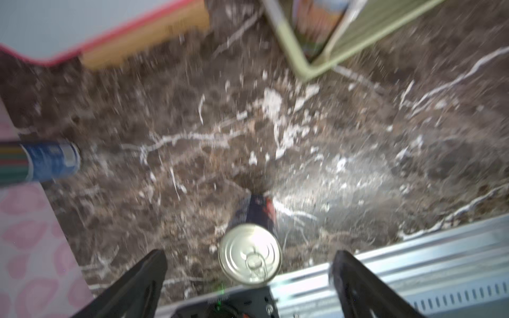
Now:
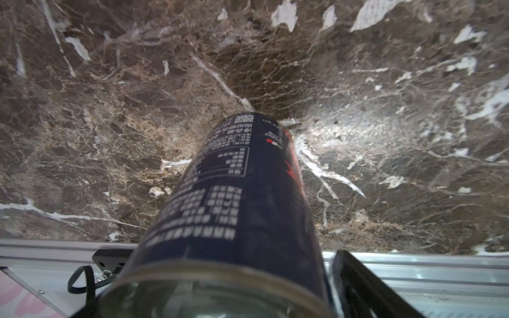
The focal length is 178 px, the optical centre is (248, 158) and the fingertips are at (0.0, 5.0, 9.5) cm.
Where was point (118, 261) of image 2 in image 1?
[190, 314]
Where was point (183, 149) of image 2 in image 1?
[224, 219]
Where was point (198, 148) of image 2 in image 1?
[230, 216]
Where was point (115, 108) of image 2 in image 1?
[194, 208]
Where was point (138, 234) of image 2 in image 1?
[202, 286]
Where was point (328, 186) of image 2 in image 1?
[297, 219]
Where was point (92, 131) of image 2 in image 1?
[183, 221]
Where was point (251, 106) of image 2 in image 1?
[250, 191]
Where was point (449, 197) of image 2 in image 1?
[357, 207]
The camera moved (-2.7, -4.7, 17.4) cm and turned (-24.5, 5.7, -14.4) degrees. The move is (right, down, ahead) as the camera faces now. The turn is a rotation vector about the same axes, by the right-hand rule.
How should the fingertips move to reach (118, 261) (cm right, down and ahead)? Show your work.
In image 1: (190, 314)
Lens distortion: small, but non-square pixels can throw off triangulation
Estimated depth: about 23.4 cm
Right of the camera: about -17.1 cm
Down from the camera: about 12.7 cm
Offset = (right, down, depth) - fingertips = (-17.1, 12.7, 23.4) - (0.0, 5.0, 9.5) = (-17.1, 7.7, 13.9) cm
If I closed now, would that point be between the fingertips? no
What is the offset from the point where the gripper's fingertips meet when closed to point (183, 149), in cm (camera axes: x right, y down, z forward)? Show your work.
In image 1: (224, 219)
Lens distortion: small, but non-square pixels can throw off triangulation
Estimated depth: about 15.1 cm
Right of the camera = (x - centre x) * depth / focal length = (183 - 248) * 15.1 / 178 = -5.5 cm
Down from the camera = (y - centre y) * depth / focal length = (149 - 158) * 15.1 / 178 = -0.8 cm
Offset = (right, down, depth) - fingertips = (-5.5, -0.8, 15.1) - (0.0, 5.0, 9.5) = (-5.5, -5.8, 5.6) cm
If I closed now, would that point be between the fingertips? no
